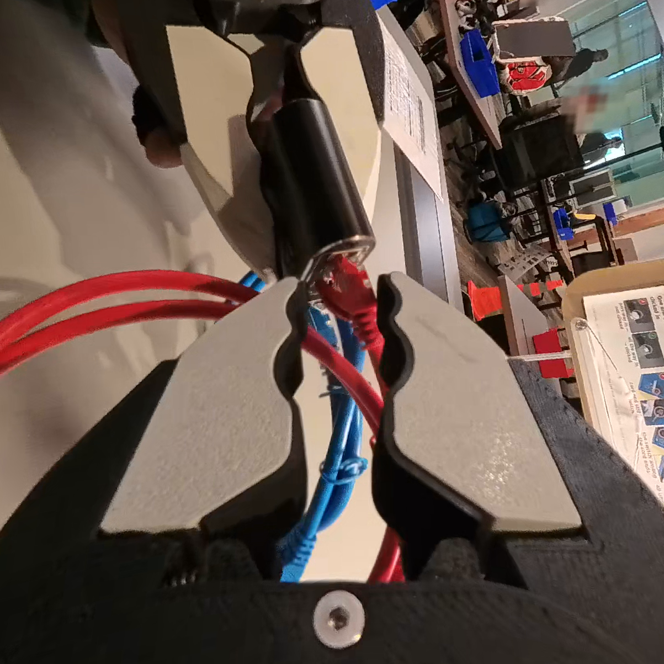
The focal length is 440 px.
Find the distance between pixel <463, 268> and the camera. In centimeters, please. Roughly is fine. 370cm
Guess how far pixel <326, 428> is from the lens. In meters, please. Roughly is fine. 0.35m
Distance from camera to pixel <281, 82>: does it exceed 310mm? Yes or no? no
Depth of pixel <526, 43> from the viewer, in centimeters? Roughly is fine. 249cm
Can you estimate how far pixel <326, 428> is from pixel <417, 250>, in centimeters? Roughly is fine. 31cm
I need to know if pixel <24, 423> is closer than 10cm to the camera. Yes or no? no
